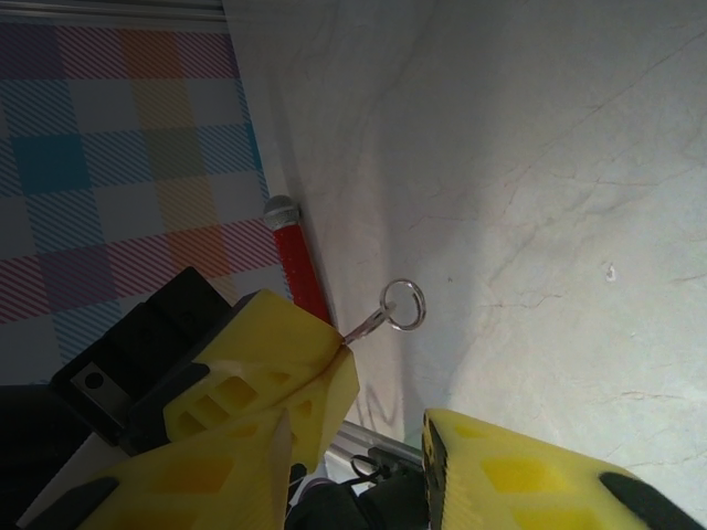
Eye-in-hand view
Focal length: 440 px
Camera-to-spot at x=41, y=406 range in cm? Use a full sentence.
The spot at x=41, y=406 sits 19.9 cm from the camera.

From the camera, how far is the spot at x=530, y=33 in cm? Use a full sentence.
From the lens, the spot at x=530, y=33 is about 25.7 cm away.

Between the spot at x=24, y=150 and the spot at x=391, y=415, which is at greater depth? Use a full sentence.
Of the spot at x=24, y=150 and the spot at x=391, y=415, the one farther from the camera is the spot at x=24, y=150.

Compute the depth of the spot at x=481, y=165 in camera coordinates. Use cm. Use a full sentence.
Relative to the camera, the spot at x=481, y=165 sits at a depth of 31.1 cm.

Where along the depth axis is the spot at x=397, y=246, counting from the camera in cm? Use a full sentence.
The z-distance from the camera to the spot at x=397, y=246 is 42.4 cm.

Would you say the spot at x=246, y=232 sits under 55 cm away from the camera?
no

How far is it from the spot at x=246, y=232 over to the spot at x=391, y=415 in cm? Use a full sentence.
Between the spot at x=246, y=232 and the spot at x=391, y=415, the distance is 41.0 cm.

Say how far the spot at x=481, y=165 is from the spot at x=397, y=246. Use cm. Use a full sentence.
The spot at x=397, y=246 lies at a distance from the spot at x=481, y=165 of about 13.4 cm.

